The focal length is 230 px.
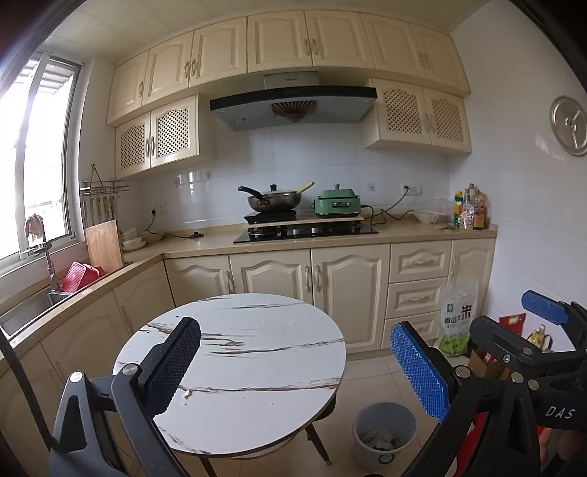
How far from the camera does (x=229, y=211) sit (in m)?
1.419

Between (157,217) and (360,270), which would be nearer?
(360,270)

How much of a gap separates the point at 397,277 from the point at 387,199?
0.559m

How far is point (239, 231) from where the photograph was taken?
1.364 meters

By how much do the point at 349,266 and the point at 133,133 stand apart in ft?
5.296

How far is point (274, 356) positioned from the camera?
38.5 centimetres

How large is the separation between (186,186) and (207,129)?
42.6cm

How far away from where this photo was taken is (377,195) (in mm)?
1343

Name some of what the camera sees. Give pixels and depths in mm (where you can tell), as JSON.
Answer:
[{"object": "little pale scrap", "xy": [186, 394]}, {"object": "round marble-look tabletop", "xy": [257, 352], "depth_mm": 397}]

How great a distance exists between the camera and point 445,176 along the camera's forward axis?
1.274 metres

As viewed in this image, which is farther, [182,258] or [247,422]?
[182,258]

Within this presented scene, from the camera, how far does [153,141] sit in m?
1.090

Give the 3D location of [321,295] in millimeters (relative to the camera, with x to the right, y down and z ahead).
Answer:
(136, 185, 1081)

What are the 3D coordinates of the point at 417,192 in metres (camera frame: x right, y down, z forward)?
(0.833, -0.431, 1.325)

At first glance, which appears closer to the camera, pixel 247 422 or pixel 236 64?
pixel 247 422

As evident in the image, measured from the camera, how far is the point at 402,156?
1.271m

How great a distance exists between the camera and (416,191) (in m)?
1.324

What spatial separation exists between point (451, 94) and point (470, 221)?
847 mm
